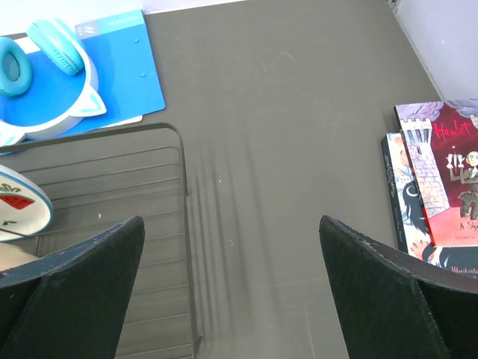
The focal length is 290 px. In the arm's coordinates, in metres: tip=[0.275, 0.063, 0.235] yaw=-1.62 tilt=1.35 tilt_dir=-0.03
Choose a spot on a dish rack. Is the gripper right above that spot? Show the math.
Dish rack: at (108, 176)
Where the gripper would land: (249, 286)
Offset right in the picture ≈ -0.199 m
Offset up in the picture ≈ 0.148 m
Picture right, in the arm's axes = (cos(yaw), sin(yaw)) = (cos(-1.62), sin(-1.62)) = (-0.049, -0.999)
Picture up, in the arm's axes = (-sin(yaw), cos(yaw)) = (0.999, -0.049)
Move = offset right * picture right + offset up * picture up = -0.199 * (-0.049, -0.999) + 0.148 * (0.999, -0.049) = (0.158, 0.192) m
Goal = tip + move = (0.275, 0.063) + (0.158, 0.192) = (0.433, 0.255) m
Length of the move = sqrt(0.158^2 + 0.192^2) = 0.249 m
Lined up (within 0.02 m)? 0.249 >= 0.02, so no
